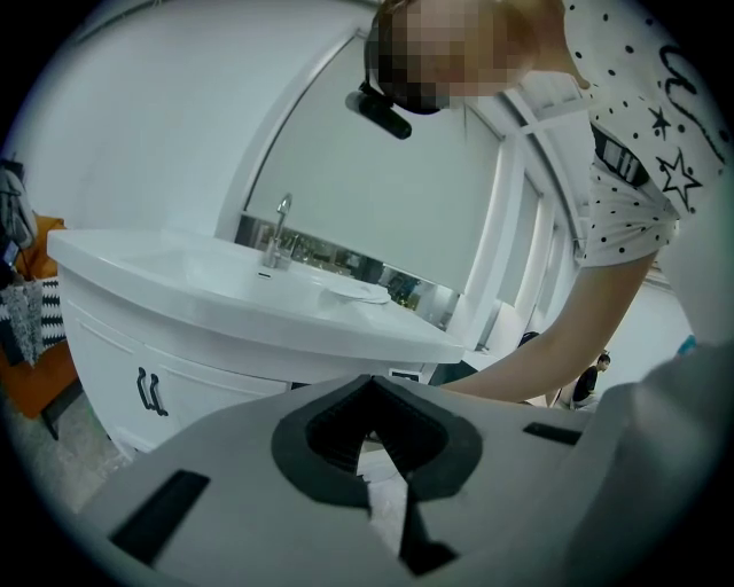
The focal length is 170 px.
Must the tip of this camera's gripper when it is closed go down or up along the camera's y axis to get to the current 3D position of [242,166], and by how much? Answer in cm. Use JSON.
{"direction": "up", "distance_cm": 54.3}

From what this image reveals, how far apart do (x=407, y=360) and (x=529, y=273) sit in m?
2.19

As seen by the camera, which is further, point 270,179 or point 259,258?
point 270,179

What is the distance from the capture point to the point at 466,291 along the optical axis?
125.3 centimetres

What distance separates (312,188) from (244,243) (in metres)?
0.44

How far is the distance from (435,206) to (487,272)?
2.040 ft

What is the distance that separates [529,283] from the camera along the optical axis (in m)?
1.54

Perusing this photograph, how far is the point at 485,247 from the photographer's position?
1.17 meters

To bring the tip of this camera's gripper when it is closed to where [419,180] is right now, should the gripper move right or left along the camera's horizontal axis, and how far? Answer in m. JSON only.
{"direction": "right", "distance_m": 0.296}

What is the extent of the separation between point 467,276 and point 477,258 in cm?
16.8

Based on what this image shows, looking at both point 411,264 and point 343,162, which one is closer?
point 343,162

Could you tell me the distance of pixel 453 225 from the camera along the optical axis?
3.533ft

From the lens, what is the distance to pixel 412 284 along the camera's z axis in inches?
61.29

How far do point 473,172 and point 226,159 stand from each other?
58.67 inches

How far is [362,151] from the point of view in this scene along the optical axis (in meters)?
0.76

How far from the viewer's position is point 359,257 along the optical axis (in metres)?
1.12

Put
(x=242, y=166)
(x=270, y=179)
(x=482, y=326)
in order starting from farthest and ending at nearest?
1. (x=482, y=326)
2. (x=270, y=179)
3. (x=242, y=166)

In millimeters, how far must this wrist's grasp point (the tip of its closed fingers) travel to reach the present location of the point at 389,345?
180

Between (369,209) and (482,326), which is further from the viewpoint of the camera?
(482,326)

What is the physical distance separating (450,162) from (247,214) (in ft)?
4.12

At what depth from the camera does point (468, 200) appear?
3.519ft

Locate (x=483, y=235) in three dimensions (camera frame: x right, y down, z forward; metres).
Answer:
(0.914, -0.430, 1.193)

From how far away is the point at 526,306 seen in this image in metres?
1.53

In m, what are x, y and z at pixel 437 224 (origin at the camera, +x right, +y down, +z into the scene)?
(0.445, -0.422, 1.028)

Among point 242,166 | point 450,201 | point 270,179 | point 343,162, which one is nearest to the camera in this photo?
point 242,166

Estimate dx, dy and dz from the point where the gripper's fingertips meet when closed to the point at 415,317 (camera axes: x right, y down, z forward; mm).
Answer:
(149, 36, 443)

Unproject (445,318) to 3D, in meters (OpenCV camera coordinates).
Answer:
(0.786, 0.288, 1.657)
